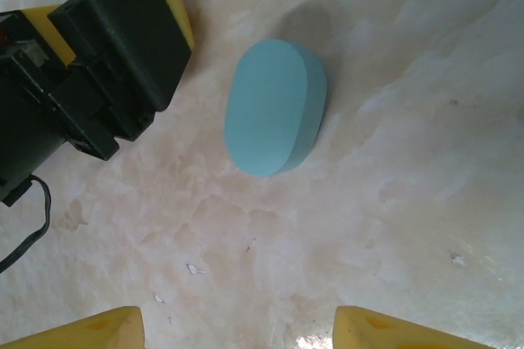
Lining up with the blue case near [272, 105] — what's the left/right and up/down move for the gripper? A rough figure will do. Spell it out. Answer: right: fifteen millimetres, up: thirty-nine millimetres
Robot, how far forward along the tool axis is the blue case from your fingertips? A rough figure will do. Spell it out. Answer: eighty-one millimetres
